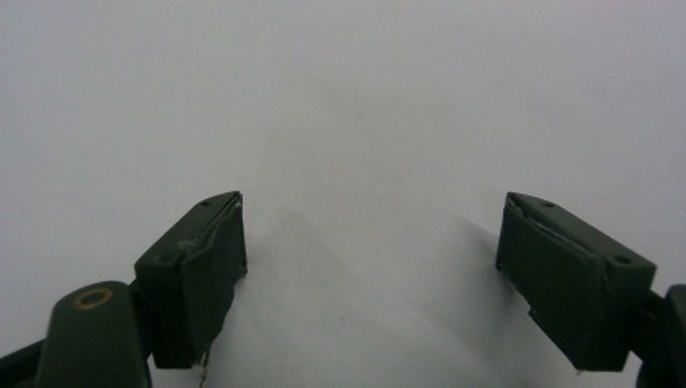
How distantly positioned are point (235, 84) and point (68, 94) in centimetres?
6.5

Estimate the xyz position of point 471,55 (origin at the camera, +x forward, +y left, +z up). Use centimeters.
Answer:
(15.0, -5.5, 5.9)

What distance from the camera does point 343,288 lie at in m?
0.103

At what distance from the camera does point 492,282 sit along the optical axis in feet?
0.341

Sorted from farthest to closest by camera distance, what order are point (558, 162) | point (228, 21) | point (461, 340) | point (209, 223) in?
1. point (228, 21)
2. point (558, 162)
3. point (461, 340)
4. point (209, 223)

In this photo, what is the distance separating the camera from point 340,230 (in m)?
0.111

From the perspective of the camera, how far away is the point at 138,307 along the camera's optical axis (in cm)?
6.1

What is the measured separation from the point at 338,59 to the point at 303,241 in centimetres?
8.2

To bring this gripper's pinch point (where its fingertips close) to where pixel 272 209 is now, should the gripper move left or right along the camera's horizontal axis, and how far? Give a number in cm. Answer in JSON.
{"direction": "left", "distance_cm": 3.2}

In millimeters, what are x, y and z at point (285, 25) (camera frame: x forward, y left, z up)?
(157, 25, 76)

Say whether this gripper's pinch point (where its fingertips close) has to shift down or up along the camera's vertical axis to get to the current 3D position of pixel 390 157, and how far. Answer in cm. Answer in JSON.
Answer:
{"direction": "up", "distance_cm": 1.9}

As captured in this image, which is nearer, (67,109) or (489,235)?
(489,235)

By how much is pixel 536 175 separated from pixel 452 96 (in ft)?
0.143

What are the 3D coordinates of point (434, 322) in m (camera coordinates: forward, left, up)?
(0.099, -0.026, -0.036)

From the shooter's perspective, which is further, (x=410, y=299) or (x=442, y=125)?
(x=442, y=125)

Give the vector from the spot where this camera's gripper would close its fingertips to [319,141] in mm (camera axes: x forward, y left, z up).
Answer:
(15, 17, 25)

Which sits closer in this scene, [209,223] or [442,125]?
[209,223]

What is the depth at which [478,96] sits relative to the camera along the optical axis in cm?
13.9

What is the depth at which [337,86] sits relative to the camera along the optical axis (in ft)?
0.459

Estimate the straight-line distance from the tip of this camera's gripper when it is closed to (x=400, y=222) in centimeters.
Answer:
1.0

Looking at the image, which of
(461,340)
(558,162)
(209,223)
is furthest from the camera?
(558,162)

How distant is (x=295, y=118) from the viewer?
5.19 inches

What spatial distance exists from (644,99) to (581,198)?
61 millimetres

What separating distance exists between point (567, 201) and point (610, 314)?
0.066 meters

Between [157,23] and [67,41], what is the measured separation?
0.038 metres

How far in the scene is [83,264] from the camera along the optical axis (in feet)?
0.345

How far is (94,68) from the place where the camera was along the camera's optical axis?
0.472ft
